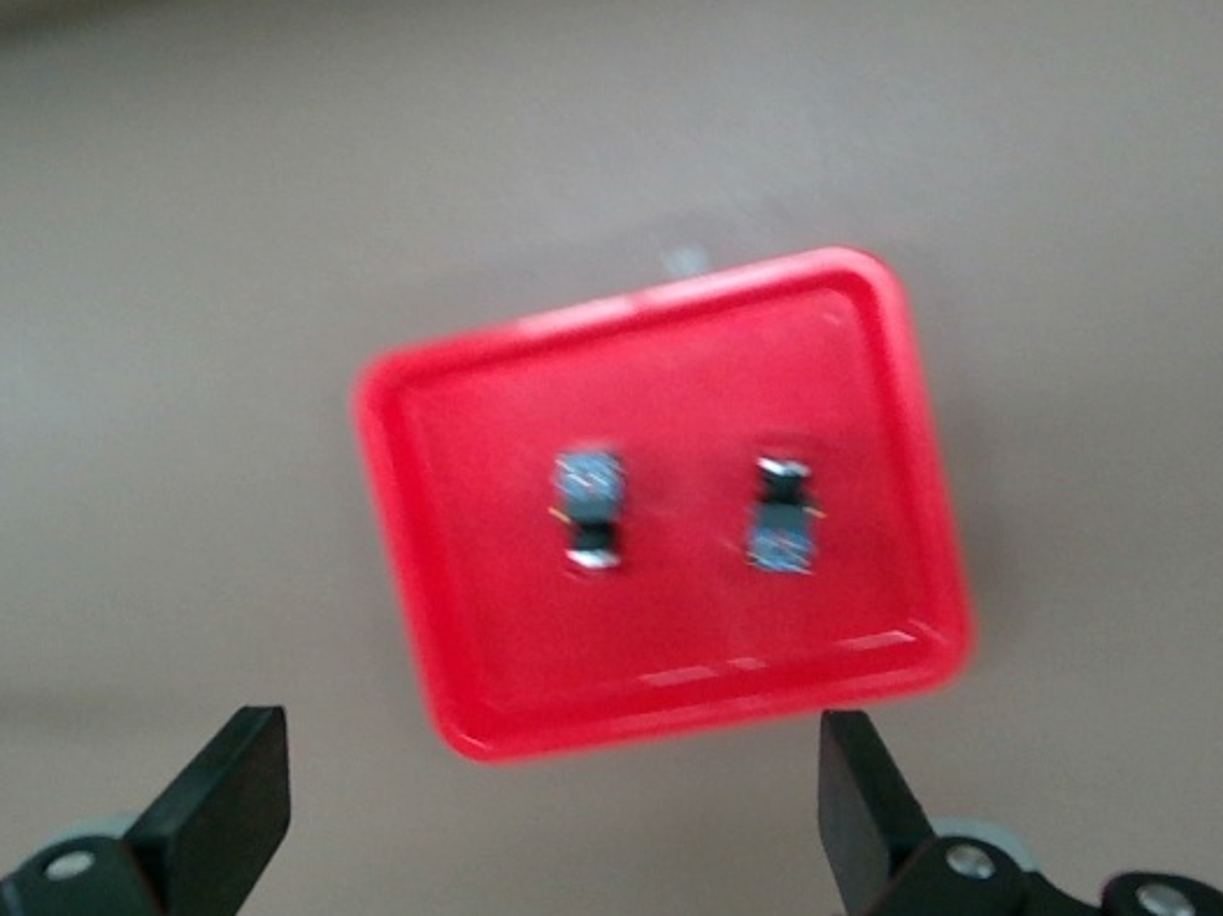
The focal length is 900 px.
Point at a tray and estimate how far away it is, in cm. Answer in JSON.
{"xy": [466, 589], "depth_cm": 59.2}
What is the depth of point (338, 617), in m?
0.61
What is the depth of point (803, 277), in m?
0.53
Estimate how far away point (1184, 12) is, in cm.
50.4
